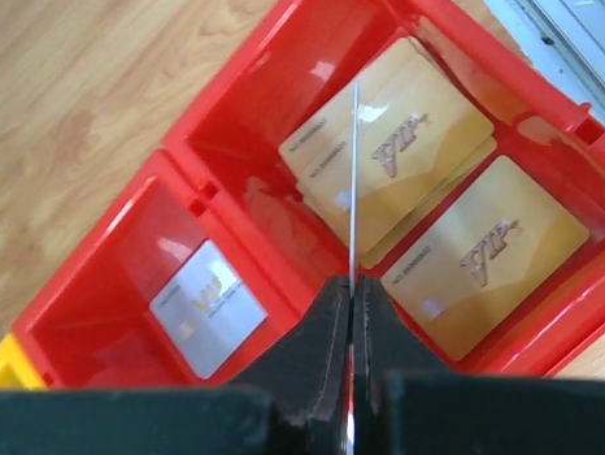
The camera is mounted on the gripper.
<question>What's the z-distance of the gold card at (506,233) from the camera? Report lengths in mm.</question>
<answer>253 millimeters.</answer>
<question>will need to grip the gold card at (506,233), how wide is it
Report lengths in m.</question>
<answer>0.053 meters.</answer>
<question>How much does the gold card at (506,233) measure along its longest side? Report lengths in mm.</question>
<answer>84 millimeters.</answer>
